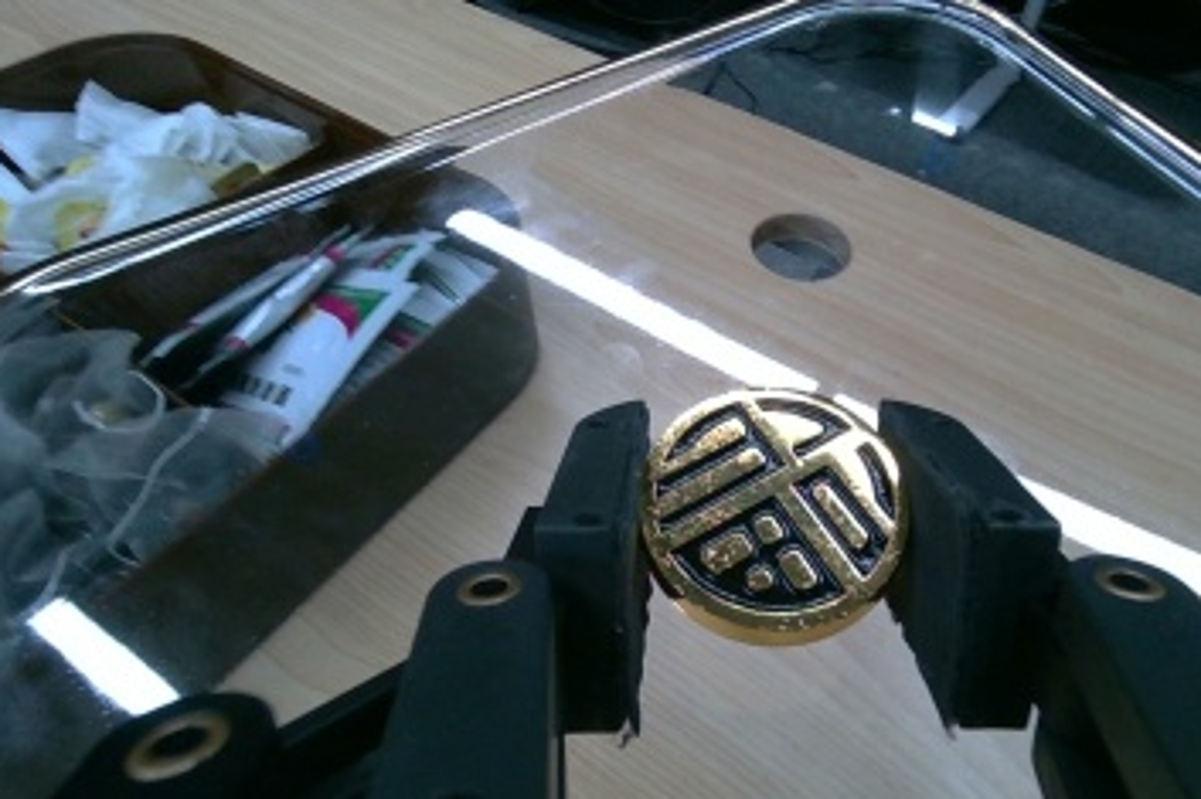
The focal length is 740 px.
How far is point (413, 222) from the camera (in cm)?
30.2
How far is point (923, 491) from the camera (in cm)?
8.0
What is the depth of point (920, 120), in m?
1.605
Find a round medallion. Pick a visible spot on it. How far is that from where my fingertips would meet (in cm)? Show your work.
Where the fingertips would meet: at (758, 451), depth ~ 11.2 cm
Round medallion: at (774, 504), depth ~ 8.2 cm
Ahead = object depth - fingertip depth = 8.2 - 11.2 = -3.0 cm
Right of the fingertips ~ -0.1 cm
Down from the fingertips ~ 0.4 cm
Distance = sqrt(ahead**2 + right**2 + down**2) = sqrt((-3.0)**2 + (-0.1)**2 + 0.4**2) = 3.0 cm
